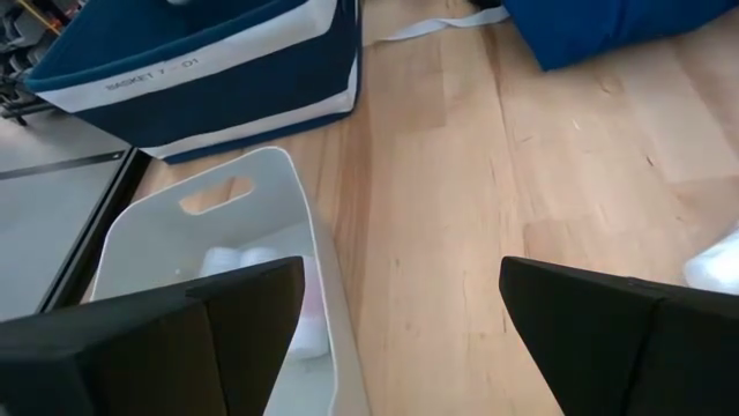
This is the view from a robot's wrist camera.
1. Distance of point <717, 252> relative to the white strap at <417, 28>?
Approximately 0.342 meters.
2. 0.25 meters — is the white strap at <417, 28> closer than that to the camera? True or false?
False.
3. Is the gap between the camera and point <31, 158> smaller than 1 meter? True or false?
False.
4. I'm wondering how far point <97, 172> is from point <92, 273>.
It's about 2.160 meters.
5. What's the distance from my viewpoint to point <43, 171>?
I'd estimate 2.276 meters.
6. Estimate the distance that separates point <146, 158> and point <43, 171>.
2.564 meters or so.
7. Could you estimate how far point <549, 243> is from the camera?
The depth is 0.240 meters.
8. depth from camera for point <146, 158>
0.428 meters or so.
